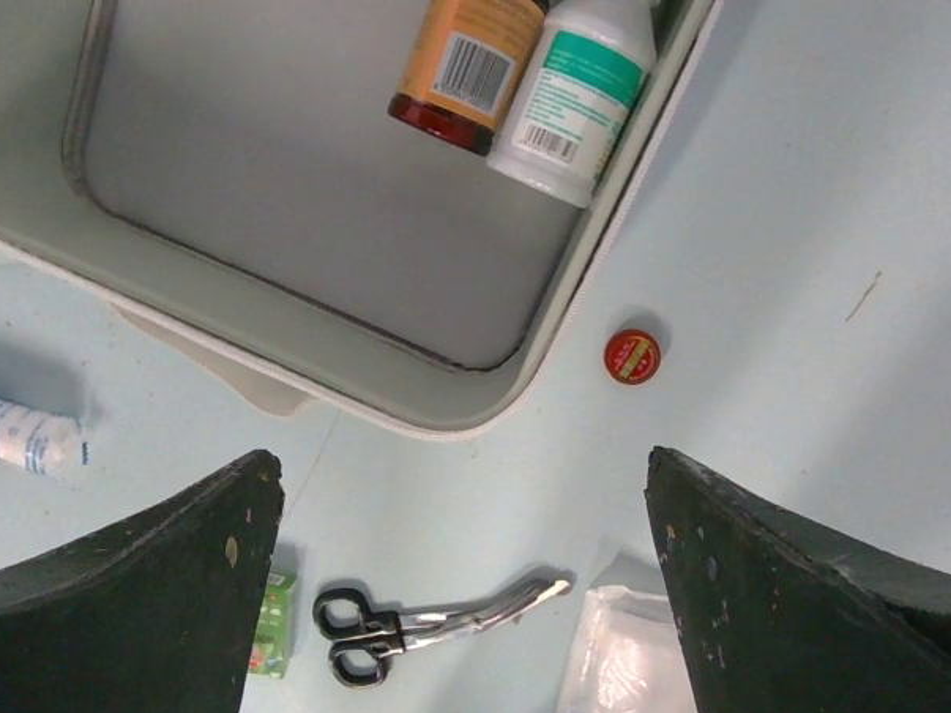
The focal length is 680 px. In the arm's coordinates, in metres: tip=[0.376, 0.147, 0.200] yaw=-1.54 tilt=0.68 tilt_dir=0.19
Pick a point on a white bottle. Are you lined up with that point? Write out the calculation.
White bottle: at (590, 63)
Spot straight below the gripper: (513, 339)
Gap right in the image: about 0.030 m
Gap up in the image: about 0.110 m
Image right, in the arm's axes = (cos(yaw), sin(yaw)) = (cos(-1.54), sin(-1.54)) = (0.031, -1.000)
Image up, in the arm's axes = (-sin(yaw), cos(yaw)) = (1.000, 0.031)
Move = gap right * image right + gap up * image up = 0.030 * (0.031, -1.000) + 0.110 * (1.000, 0.031) = (0.111, -0.027) m
Goal = tip + move = (0.376, 0.147) + (0.111, -0.027) = (0.487, 0.120) m
Length of the move = sqrt(0.111^2 + (-0.027)^2) = 0.114 m
Lined up (within 0.02 m)? 0.114 >= 0.02, so no
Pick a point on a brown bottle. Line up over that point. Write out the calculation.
Brown bottle: at (475, 46)
Spot straight below the gripper: (513, 339)
Gap right in the image: about -0.012 m
Gap up in the image: about 0.117 m
Image right, in the arm's axes = (cos(yaw), sin(yaw)) = (cos(-1.54), sin(-1.54)) = (0.031, -1.000)
Image up, in the arm's axes = (-sin(yaw), cos(yaw)) = (1.000, 0.031)
Move = gap right * image right + gap up * image up = -0.012 * (0.031, -1.000) + 0.117 * (1.000, 0.031) = (0.117, 0.016) m
Goal = tip + move = (0.376, 0.147) + (0.117, 0.016) = (0.493, 0.163) m
Length of the move = sqrt(0.117^2 + 0.016^2) = 0.118 m
Lined up before moving (within 0.02 m)? 0.118 >= 0.02, so no
